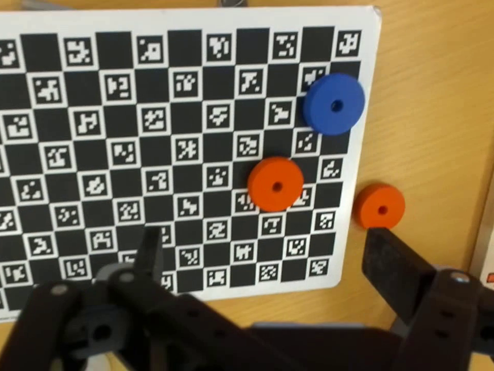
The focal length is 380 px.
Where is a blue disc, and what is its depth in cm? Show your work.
Location: (334, 101)
Opposite edges: (320, 132), (348, 75)
Size in the image = sqrt((348 - 320)**2 + (132 - 75)**2) = 64 px
Actual size ~ 3.7 cm
Depth = focal length * actual size / size in the image = 380 * 3.7 / 64 = 22.0 cm
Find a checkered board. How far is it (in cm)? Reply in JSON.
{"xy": [74, 127], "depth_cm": 22.7}
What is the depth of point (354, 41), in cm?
23.0
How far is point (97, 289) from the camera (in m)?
0.12
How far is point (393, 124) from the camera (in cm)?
27.1
